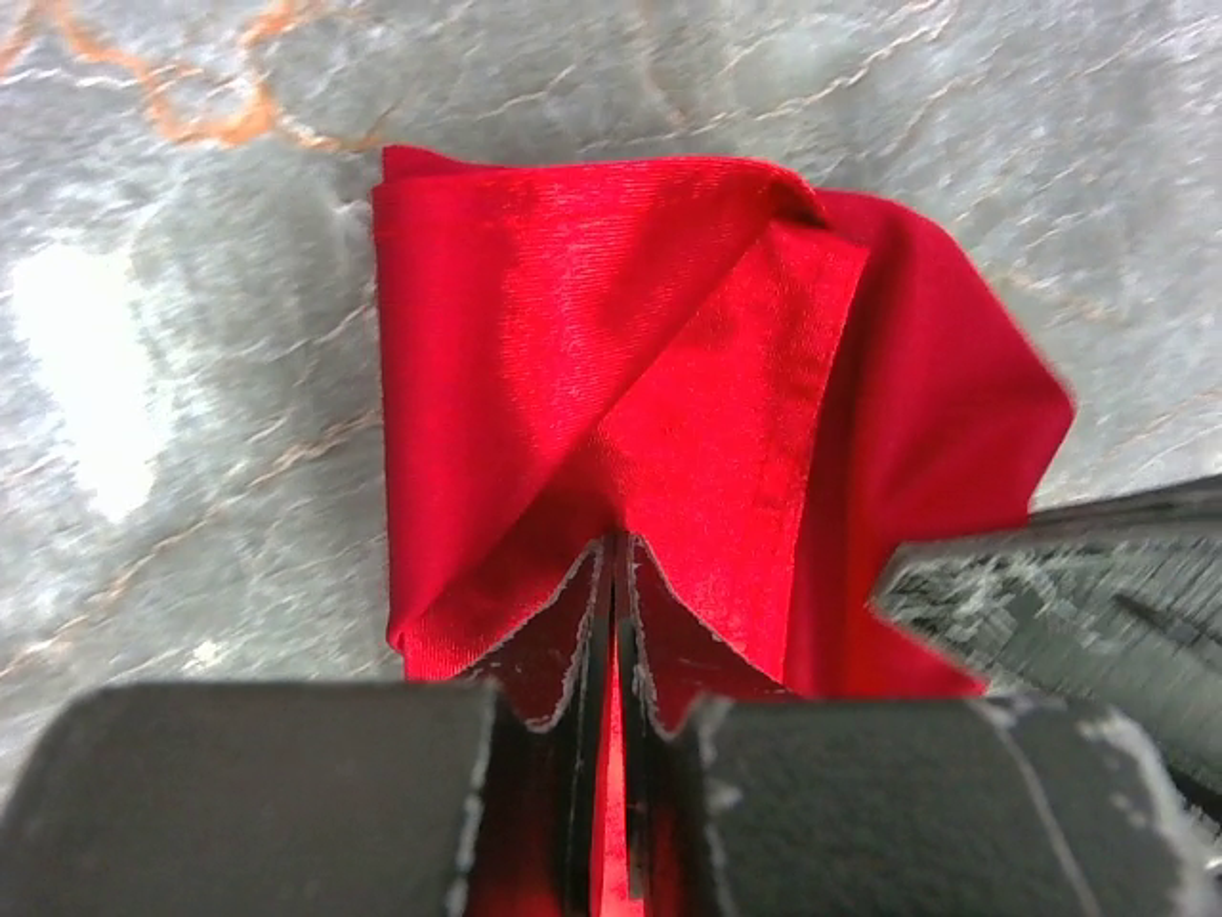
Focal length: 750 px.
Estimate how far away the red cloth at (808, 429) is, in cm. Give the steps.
Physical size ≈ 12.2 cm
Edges: (386, 414), (1059, 438)
Size in pixels = √((1059 − 386)² + (438 − 414)²) = 673 px
Distance from the camera = focal length × physical size / size in pixels = 750 × 12.2 / 673 = 13.6 cm
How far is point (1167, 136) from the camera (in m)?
0.18
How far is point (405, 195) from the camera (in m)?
0.12
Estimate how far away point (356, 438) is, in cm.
12.9
